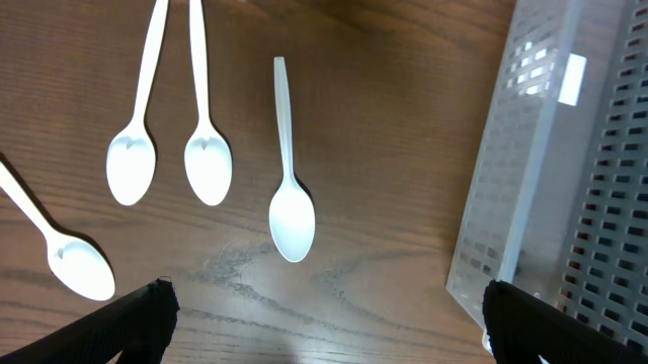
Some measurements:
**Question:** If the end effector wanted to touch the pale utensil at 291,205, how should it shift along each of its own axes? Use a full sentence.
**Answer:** Using the gripper's own axes, the move from the fingertips to the pale utensil at 291,205 is 30 mm left, 68 mm down and 171 mm forward.

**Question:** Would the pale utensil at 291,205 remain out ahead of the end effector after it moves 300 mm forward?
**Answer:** no

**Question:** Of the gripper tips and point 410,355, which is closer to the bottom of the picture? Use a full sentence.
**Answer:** Point 410,355 is nearer the bottom of the picture than the gripper tips.

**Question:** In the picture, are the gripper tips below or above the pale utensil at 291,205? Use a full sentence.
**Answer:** In the picture, the gripper tips are below the pale utensil at 291,205.

